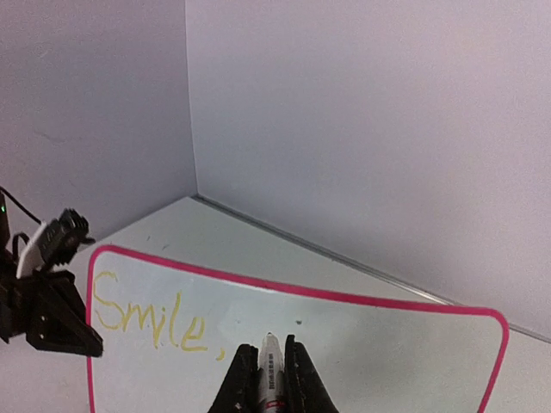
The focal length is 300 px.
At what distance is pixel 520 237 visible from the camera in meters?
0.38

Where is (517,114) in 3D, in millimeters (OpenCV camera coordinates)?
(377, -140, 328)

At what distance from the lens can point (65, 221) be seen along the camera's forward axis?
0.23 metres

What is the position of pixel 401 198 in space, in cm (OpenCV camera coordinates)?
(24.7, -1.7, 51.6)

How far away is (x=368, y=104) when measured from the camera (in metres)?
0.49

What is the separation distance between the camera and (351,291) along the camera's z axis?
0.54 m

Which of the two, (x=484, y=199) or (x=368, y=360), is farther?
(x=484, y=199)

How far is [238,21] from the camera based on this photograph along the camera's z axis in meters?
0.58

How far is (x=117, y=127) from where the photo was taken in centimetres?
64.5

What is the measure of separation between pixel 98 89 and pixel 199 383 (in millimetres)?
644

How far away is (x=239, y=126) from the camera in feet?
2.33

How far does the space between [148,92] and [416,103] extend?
617mm

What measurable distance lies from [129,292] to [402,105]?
477mm

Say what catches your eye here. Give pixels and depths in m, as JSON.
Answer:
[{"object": "board", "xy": [387, 361], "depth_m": 0.173}, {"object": "white marker", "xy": [270, 366], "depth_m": 0.077}]

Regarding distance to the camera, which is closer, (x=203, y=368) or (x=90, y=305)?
(x=203, y=368)

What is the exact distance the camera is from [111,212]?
2.296ft

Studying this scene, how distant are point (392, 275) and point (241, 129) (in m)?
0.49

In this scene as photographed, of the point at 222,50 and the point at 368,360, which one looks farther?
the point at 222,50
